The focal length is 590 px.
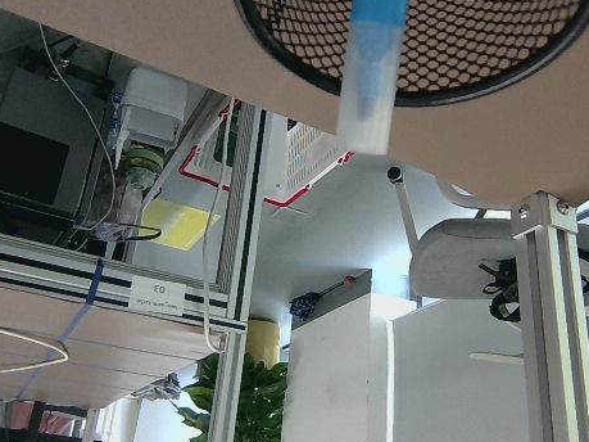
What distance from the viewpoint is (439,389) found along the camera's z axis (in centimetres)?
239.6

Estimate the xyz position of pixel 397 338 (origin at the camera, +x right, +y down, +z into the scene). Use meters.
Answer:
(0.486, 0.557, 2.773)

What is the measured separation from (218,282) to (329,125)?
0.69m

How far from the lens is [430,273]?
163.6 centimetres

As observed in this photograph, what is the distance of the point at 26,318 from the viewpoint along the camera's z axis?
0.96 metres

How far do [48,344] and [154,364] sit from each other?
207mm

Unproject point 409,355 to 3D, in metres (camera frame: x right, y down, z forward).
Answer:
(0.524, 0.610, 2.652)

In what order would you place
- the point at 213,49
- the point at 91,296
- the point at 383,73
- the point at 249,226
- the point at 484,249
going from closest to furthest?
1. the point at 383,73
2. the point at 213,49
3. the point at 91,296
4. the point at 249,226
5. the point at 484,249

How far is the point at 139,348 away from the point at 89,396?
63.7 cm

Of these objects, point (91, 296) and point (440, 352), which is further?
point (440, 352)

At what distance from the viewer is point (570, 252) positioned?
0.40 metres

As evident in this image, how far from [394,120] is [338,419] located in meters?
2.76

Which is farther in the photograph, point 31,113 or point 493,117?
point 31,113

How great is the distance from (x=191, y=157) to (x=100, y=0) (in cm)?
139.3

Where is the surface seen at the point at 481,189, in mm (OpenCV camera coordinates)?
(133, -22, 414)

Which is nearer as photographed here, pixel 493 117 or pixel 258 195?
pixel 493 117

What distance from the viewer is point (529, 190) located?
40.8 cm

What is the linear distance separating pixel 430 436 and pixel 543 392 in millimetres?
2186

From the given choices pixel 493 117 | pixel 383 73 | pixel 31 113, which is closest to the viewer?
pixel 383 73

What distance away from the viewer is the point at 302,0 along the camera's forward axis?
0.582 ft

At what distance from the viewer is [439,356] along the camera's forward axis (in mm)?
2460

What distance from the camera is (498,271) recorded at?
161.1 cm

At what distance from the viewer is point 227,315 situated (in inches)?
38.07
